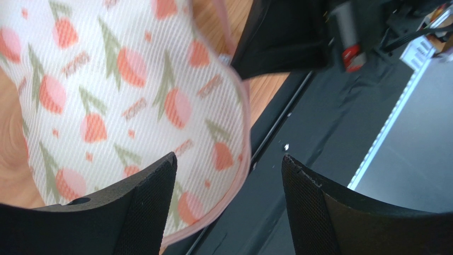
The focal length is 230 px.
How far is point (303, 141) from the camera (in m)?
0.273
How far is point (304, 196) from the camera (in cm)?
10.3
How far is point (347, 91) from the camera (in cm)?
28.7
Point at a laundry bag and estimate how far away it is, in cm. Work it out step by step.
Pixel: (132, 96)
Edge pixels: (23, 123), (250, 123)
Size in pixels = 250 − 23 = 227 px
Physical size ≈ 17.1 cm
Depth = focal length × physical size / size in pixels = 230 × 17.1 / 227 = 17.3 cm
